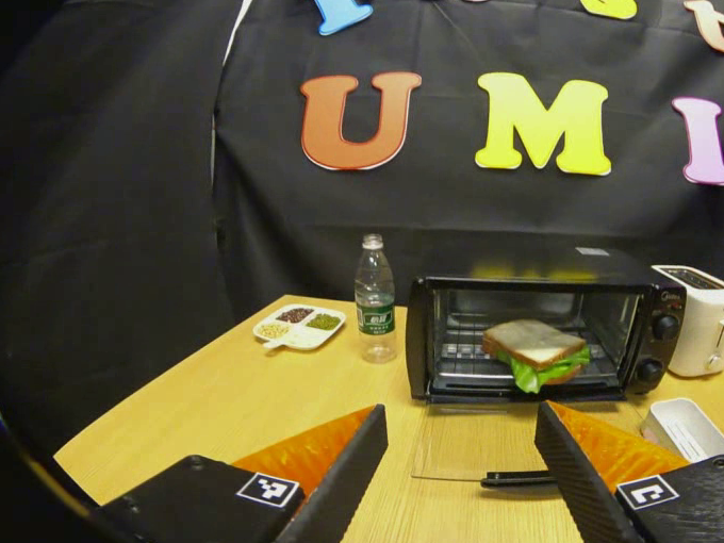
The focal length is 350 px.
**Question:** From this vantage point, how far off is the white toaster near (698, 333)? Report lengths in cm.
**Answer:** ~29.1 centimeters

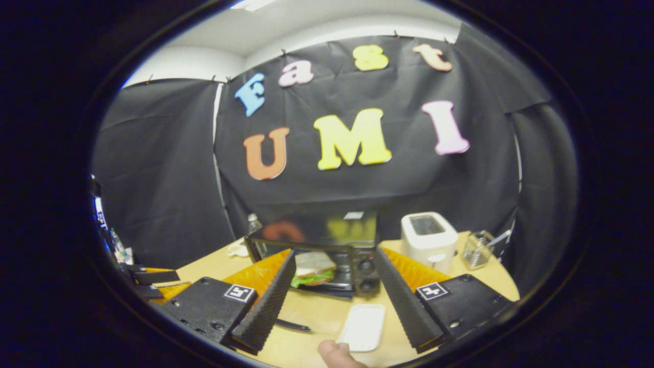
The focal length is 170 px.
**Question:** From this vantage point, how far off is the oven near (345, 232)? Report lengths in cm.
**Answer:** ~38.3 centimeters

